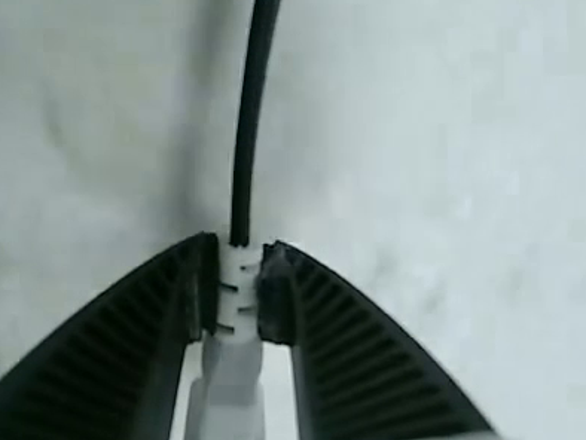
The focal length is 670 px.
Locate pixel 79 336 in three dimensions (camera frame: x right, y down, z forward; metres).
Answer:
(-0.032, 0.017, 0.101)

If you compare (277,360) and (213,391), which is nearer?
(213,391)

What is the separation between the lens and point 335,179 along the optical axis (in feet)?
0.447

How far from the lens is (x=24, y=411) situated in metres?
0.087

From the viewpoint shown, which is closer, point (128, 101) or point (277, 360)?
point (128, 101)

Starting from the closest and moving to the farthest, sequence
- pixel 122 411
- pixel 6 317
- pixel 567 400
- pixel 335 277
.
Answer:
pixel 122 411
pixel 335 277
pixel 6 317
pixel 567 400

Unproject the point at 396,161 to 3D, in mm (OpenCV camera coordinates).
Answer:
(21, -12, 135)

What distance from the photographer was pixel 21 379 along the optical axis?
9.2 cm

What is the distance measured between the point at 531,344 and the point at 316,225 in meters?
0.058

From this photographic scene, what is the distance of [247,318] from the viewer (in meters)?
0.130

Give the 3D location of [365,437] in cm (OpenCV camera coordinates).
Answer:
(0.9, 2.7, 8.7)

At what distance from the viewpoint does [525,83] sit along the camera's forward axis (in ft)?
0.426

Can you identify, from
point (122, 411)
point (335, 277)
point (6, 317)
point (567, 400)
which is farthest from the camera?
point (567, 400)

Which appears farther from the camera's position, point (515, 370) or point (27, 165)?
point (515, 370)

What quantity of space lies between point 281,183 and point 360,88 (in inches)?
0.97

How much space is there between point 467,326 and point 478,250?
0.063 ft

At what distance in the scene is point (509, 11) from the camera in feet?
0.404

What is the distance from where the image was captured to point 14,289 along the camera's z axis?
14.3 cm

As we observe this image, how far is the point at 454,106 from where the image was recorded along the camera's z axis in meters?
0.131

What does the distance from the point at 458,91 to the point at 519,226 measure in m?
0.033

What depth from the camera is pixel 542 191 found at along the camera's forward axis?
141mm

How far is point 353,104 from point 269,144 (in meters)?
0.018

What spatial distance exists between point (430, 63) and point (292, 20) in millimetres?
27
